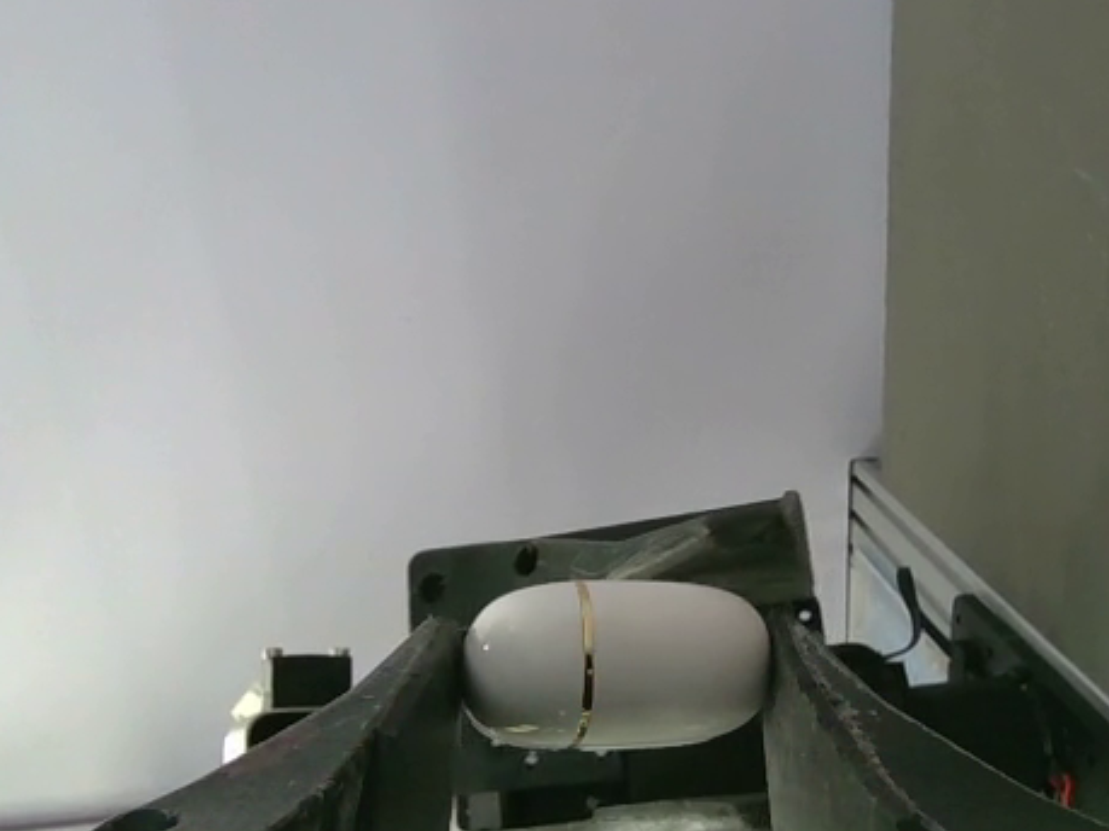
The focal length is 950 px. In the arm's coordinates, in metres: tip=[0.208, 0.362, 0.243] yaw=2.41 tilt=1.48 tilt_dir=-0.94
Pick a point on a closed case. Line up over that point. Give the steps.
Closed case: at (610, 665)
Spot straight below the gripper: right of the image
Offset right in the image: about 0.016 m (as if seen from straight overhead; perspective puts the point's pixel left of the landing spot)
Offset up in the image: about 0.010 m
Image right, in the arm's axes = (cos(yaw), sin(yaw)) = (cos(2.41), sin(2.41)) = (-0.744, 0.668)
Image up, in the arm's axes = (-sin(yaw), cos(yaw)) = (-0.668, -0.744)
Move = offset right * image right + offset up * image up = 0.016 * (-0.744, 0.668) + 0.010 * (-0.668, -0.744) = (-0.019, 0.003) m
Goal = tip + move = (0.208, 0.362) + (-0.019, 0.003) = (0.189, 0.365) m
Length of the move = sqrt((-0.019)^2 + 0.003^2) = 0.019 m
Already lined up (within 0.02 m)? 0.019 < 0.02, so yes
